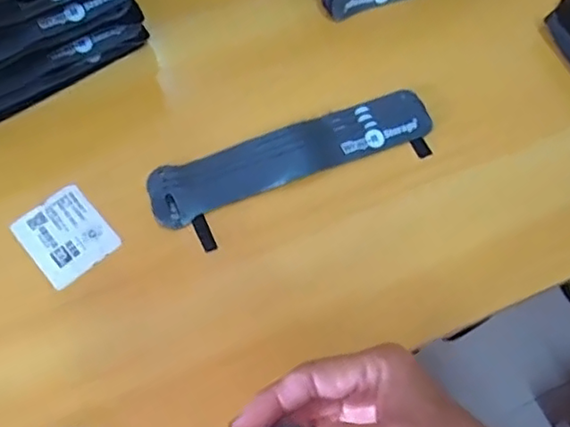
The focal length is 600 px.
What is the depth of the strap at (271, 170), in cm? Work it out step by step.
Opposite edges: (155, 218), (432, 129)
Physical size ≈ 19.7 cm
Size in pixels = √((432 − 155)² + (218 − 129)²) = 291 px
Depth = focal length × physical size / size in pixels = 600 × 19.7 / 291 = 40.6 cm
